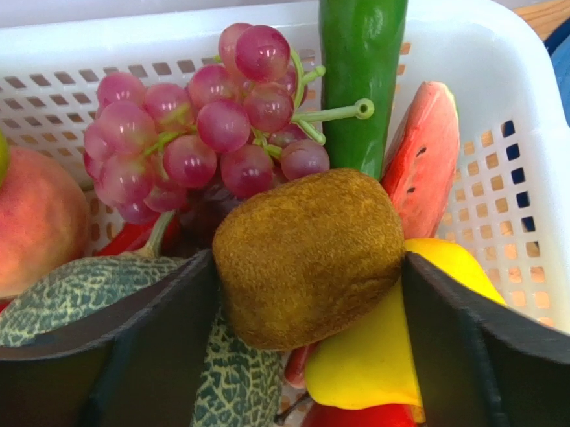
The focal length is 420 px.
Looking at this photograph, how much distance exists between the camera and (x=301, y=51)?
0.551ft

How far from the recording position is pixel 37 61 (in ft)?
0.57

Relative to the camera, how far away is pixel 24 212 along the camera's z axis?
0.20 m

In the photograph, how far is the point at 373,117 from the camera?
154 mm

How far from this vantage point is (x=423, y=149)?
175 millimetres

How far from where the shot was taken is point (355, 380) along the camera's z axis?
145mm

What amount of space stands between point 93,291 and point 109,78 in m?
0.08

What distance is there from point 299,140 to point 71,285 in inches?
3.61

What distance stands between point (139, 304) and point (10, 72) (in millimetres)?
137

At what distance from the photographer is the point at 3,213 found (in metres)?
0.19

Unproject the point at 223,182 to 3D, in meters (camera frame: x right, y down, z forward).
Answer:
(-0.021, -0.011, 0.151)

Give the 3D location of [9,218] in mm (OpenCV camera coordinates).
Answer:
(-120, 2, 191)

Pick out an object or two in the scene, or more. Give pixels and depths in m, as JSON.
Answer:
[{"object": "white basket", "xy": [515, 81], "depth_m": 0.163}, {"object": "watermelon slice", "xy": [422, 160], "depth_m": 0.176}, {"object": "green chilli", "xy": [362, 63], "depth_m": 0.145}, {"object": "fuzzy brown kiwi", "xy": [308, 257], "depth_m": 0.117}]

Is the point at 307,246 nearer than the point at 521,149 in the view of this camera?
Yes

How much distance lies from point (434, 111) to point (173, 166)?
0.352 ft

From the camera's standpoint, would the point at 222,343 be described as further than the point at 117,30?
No

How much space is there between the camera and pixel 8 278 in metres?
0.20

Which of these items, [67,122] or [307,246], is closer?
[307,246]
